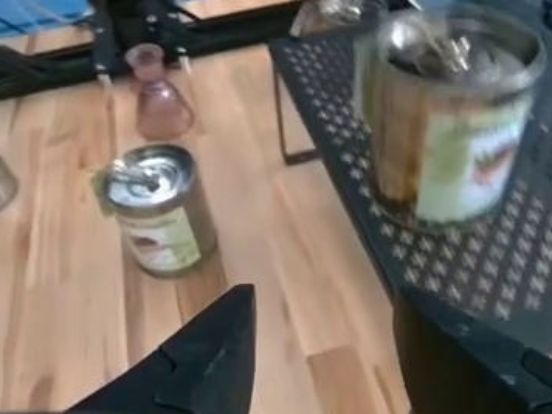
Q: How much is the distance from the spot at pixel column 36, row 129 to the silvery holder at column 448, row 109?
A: 0.535 meters.
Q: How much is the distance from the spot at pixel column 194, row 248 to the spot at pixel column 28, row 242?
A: 0.177 meters.
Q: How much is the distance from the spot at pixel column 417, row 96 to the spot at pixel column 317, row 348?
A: 0.220 meters.
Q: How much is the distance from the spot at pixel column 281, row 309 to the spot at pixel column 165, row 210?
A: 0.120 meters.
